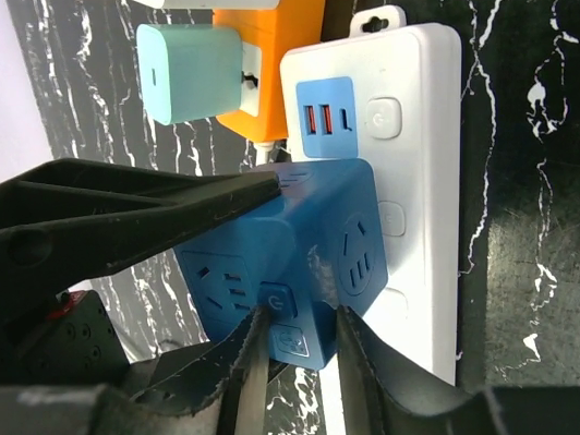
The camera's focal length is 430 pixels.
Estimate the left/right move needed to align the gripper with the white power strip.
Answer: Right: 4.6 cm.
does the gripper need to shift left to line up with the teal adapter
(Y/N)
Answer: Y.
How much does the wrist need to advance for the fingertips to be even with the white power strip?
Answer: Around 5.1 cm.
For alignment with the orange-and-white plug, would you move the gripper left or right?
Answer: Left.
